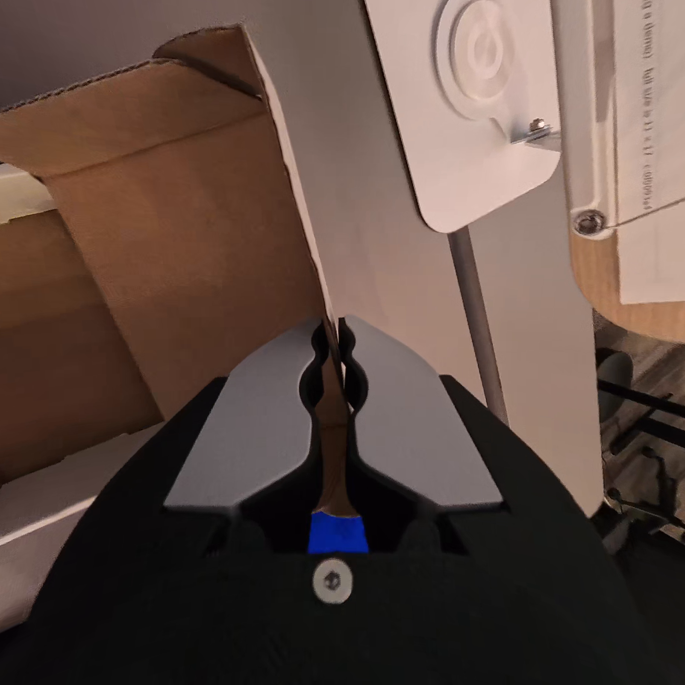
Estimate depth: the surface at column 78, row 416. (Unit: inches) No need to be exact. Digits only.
8

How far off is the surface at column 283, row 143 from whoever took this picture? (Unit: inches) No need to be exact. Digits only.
4

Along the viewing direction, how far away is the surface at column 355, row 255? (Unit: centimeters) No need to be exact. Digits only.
27

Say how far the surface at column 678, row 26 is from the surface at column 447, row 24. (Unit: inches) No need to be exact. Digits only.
7

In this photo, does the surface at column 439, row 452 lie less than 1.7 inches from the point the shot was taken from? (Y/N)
N

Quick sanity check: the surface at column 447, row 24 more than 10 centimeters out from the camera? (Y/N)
Y

